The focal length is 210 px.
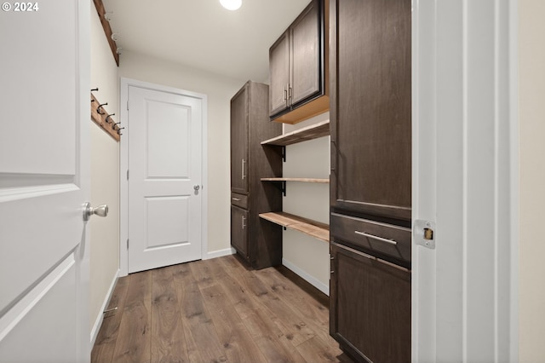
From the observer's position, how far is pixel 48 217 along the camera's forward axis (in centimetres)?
47

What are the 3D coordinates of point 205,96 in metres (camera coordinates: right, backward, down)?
(-0.87, -2.71, -1.10)

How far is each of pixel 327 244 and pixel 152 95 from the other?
2525mm

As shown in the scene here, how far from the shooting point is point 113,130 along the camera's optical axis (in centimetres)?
201

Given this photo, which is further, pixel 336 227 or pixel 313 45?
pixel 313 45

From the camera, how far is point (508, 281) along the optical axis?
1.20 ft

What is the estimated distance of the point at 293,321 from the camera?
157cm

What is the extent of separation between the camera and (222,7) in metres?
1.72

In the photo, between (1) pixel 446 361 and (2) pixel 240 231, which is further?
(2) pixel 240 231

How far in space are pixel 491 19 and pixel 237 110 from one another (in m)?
2.51

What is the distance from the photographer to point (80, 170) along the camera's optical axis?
0.68 metres

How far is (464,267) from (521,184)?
0.61 feet

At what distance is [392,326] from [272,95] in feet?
6.21

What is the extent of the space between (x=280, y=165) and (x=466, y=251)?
2217 millimetres

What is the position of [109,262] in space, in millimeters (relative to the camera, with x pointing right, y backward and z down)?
(-1469, -1886, 732)

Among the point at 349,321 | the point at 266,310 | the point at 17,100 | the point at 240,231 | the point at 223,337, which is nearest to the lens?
the point at 17,100

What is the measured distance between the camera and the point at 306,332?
1461 mm

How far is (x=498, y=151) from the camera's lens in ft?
1.22

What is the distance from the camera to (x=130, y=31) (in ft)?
6.63

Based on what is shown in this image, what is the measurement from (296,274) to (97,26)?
278cm

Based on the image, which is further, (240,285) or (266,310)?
(240,285)

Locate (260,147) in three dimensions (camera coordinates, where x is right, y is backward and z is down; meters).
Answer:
(-0.14, -2.45, -0.39)

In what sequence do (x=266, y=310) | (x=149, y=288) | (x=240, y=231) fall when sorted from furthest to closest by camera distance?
1. (x=240, y=231)
2. (x=149, y=288)
3. (x=266, y=310)
